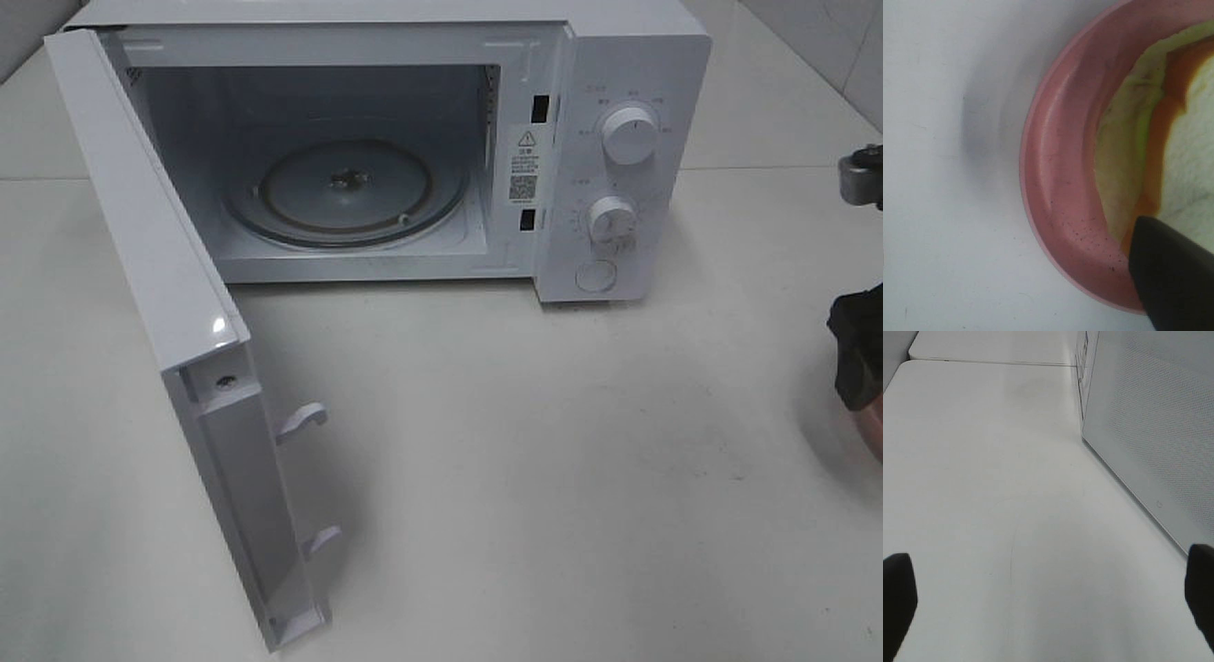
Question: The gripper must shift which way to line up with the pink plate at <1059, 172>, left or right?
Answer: The pink plate at <1059, 172>? right.

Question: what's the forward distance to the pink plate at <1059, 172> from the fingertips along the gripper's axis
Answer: About 100 mm along the axis.

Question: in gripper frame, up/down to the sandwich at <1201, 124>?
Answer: 22 mm up in the tool frame.

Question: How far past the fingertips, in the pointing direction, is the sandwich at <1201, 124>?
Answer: About 68 mm, forward only.

